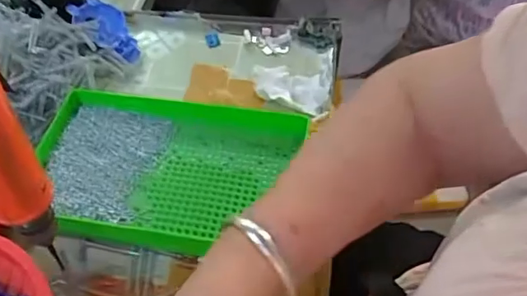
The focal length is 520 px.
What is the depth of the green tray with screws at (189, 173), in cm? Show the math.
Opposite edges: (38, 142), (283, 171)
Real size ≈ 22.4 cm
Apparent size = √((283 - 38)² + (171 - 142)²) = 247 px
Distance from the camera = focal length · real size / apparent size = 520 · 22.4 / 247 = 47.2 cm
